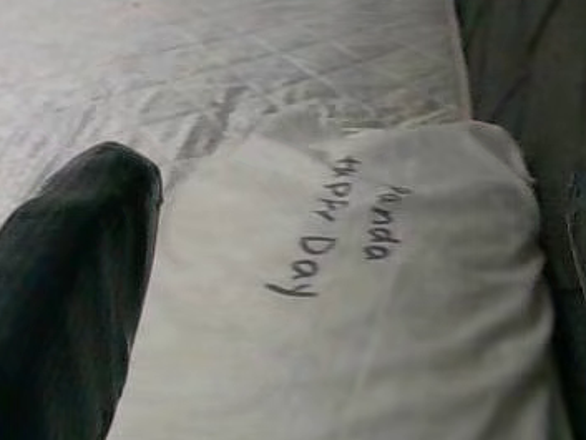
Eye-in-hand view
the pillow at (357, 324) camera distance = 382 mm
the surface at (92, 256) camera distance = 74 mm
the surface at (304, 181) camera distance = 498 mm
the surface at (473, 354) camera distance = 379 mm
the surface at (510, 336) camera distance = 400 mm
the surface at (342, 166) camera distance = 511 mm
